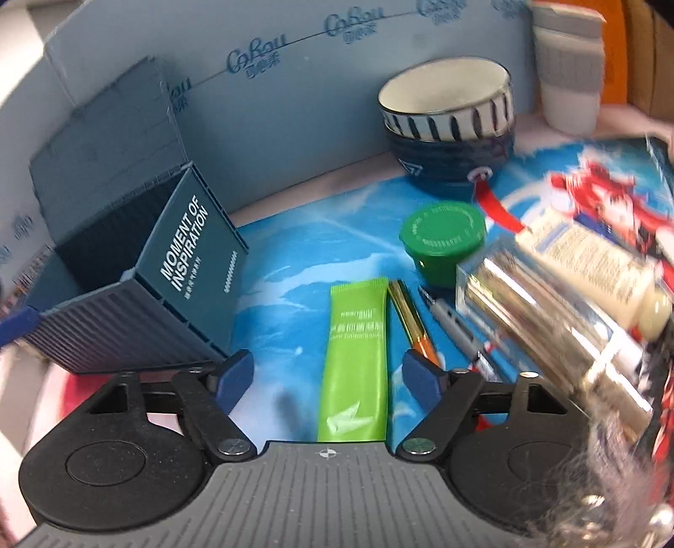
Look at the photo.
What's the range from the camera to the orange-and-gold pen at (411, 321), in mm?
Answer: Roughly 168 millimetres from the viewpoint.
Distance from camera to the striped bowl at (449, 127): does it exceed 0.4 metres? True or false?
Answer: False
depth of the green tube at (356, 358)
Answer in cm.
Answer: I'd estimate 16.0 centimetres.
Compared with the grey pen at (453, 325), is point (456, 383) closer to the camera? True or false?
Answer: True
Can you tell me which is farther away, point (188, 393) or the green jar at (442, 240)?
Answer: I think the green jar at (442, 240).
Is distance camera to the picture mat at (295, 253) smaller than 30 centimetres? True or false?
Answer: True
